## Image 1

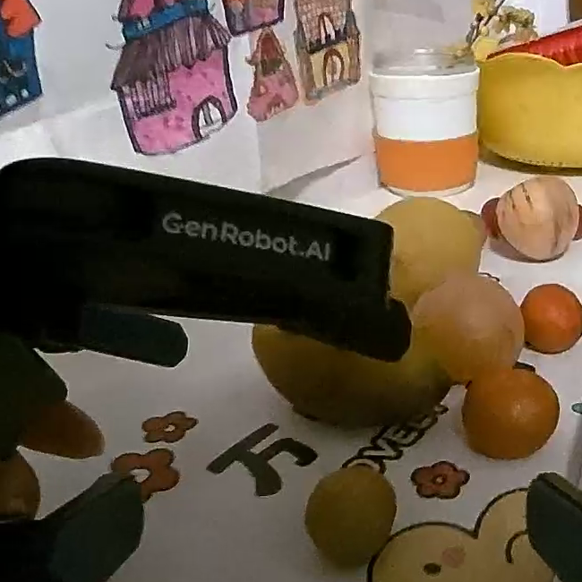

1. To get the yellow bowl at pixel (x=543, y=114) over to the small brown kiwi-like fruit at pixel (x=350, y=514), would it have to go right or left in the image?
Left.
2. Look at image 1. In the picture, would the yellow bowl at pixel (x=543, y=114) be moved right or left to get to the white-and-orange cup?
Left.
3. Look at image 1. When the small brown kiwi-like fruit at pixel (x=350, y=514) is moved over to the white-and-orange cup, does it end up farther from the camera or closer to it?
Farther.
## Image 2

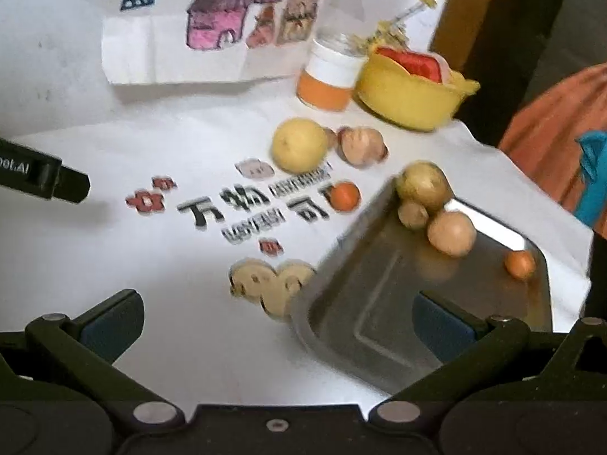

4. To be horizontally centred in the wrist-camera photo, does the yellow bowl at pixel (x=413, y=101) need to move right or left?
Left.
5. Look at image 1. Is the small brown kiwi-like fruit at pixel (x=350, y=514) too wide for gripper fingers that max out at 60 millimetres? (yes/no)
No.
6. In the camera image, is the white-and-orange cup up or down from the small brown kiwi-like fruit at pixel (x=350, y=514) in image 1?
Up.
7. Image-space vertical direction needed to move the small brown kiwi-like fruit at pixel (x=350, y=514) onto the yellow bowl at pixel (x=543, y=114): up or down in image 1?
Up.
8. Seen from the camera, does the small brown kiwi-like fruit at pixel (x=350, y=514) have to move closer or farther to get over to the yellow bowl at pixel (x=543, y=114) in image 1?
Farther.
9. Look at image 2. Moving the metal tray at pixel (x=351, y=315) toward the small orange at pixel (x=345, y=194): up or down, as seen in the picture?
Up.
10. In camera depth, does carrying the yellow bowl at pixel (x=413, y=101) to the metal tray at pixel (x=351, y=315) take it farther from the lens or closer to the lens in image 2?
Closer.
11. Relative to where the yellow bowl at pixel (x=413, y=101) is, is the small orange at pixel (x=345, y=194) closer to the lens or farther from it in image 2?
Closer.
